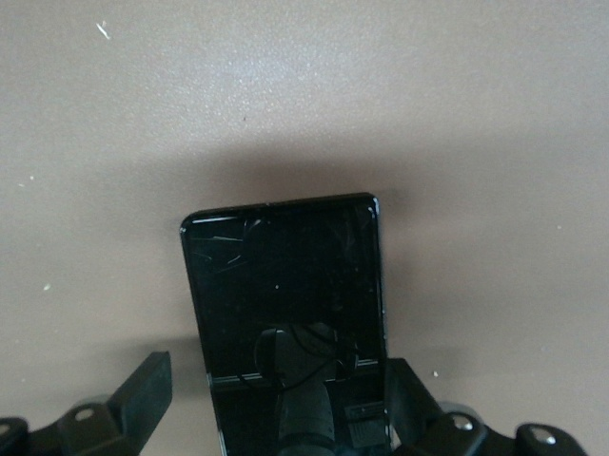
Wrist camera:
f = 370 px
Operator: Which one is deeper in the image, point (x=157, y=441) or point (x=318, y=269)?
Robot: point (x=157, y=441)
Operator: Is point (x=276, y=231) located more distant from the camera compared to point (x=491, y=422)? True or false?
Robot: False
Operator: Not the pixel distance, the real one: how far is point (x=247, y=39) from point (x=120, y=183)? (Unit: inches) Digits only.
Robot: 2.8
Operator: Estimate how far from the lens point (x=120, y=183) is. (Unit: inches) Digits only.
Robot: 5.4
Operator: Camera-to-point (x=91, y=84) range? (Unit: inches) Digits only.
Robot: 5.1
Operator: Find the distance between point (x=247, y=39) and the camera. (Unit: inches) Digits only.
Robot: 4.9
